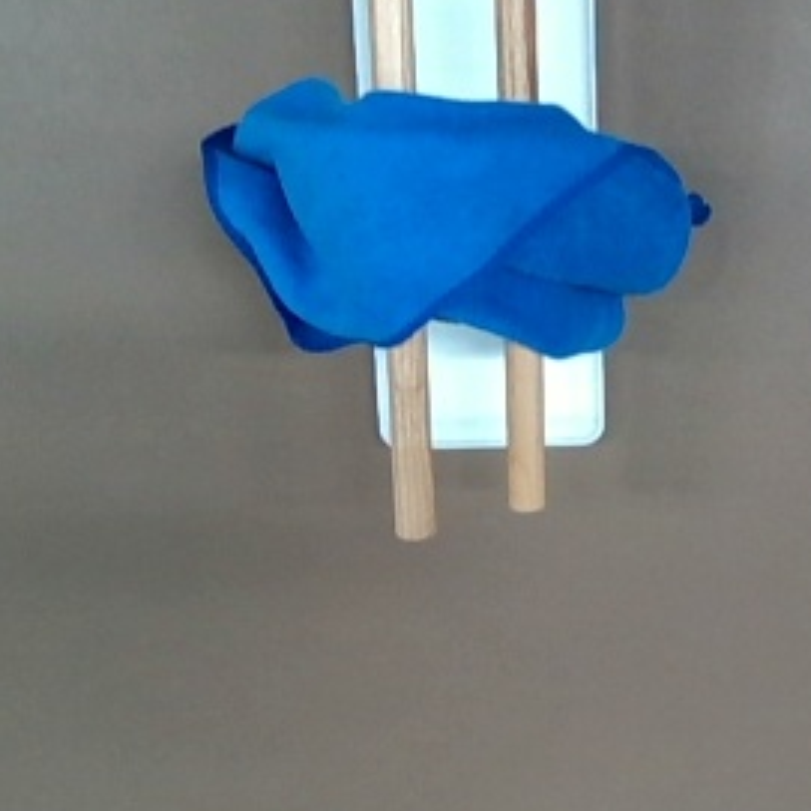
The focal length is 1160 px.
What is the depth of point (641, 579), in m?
0.57
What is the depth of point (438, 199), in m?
0.39
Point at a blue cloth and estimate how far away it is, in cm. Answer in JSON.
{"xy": [384, 210], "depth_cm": 38.9}
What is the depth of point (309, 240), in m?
0.41
